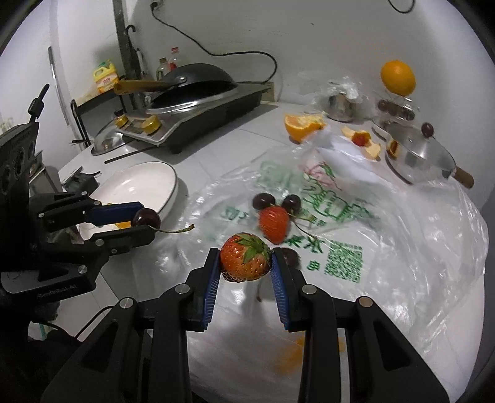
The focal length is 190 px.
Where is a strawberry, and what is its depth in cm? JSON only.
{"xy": [245, 260], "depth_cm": 10.2}
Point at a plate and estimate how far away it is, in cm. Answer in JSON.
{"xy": [142, 183], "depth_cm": 30.7}
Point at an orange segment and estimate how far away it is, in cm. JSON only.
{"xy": [291, 356], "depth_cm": 11.8}
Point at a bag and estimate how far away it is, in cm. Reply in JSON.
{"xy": [387, 223], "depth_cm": 17.6}
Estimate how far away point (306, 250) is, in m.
0.197
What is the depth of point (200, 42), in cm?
58.2
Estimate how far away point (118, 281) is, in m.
0.183
